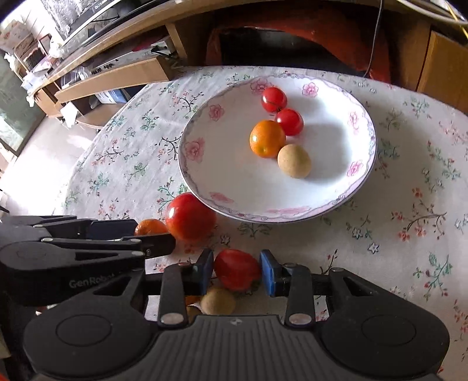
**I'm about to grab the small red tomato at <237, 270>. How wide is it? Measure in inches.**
1.2 in.

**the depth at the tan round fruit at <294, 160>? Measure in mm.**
169 mm.

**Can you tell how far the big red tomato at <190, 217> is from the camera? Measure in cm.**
16.6 cm.

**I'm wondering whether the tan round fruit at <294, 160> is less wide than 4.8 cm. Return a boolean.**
True

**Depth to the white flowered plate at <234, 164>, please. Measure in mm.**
209 mm.

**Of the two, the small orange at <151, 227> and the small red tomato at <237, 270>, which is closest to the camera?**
The small red tomato.

